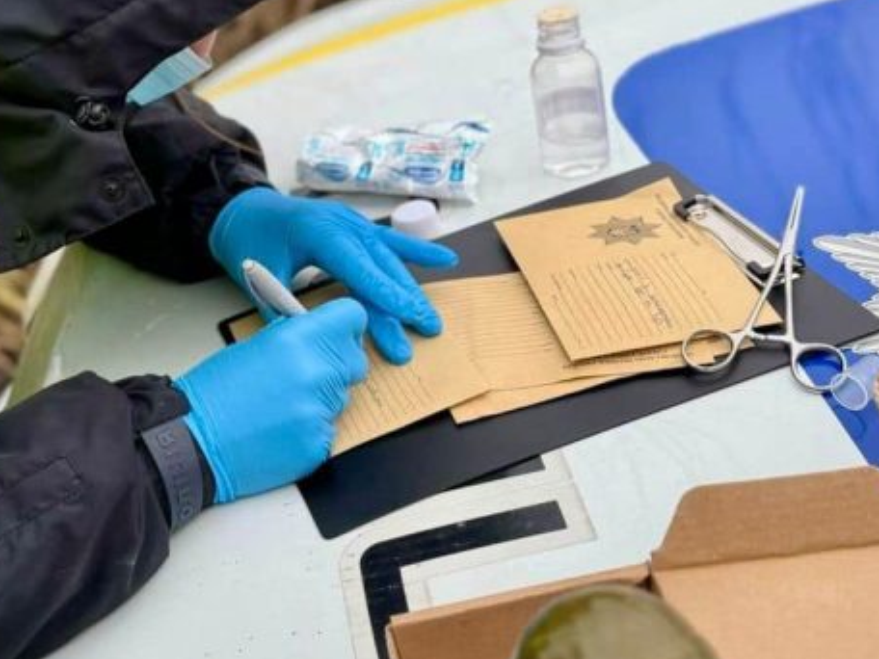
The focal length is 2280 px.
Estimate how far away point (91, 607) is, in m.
1.14
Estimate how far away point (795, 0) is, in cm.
150.7
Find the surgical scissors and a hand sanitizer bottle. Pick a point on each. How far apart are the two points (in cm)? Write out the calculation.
Surgical scissors: pixel (768, 336), depth ≈ 122.9 cm
Hand sanitizer bottle: pixel (567, 97), depth ≈ 143.1 cm
Offset in the image plane ≈ 16.2 cm
Depth offset = 143.1 − 122.9 = 20.2 cm
Distance = √(offset in the image plane² + depth offset²) = √(16.2² + 20.2²) = 25.9 cm
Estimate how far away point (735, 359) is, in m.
1.22
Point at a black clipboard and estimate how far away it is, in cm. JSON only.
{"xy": [552, 419], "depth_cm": 120.9}
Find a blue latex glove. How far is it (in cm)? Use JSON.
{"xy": [338, 255], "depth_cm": 132.2}
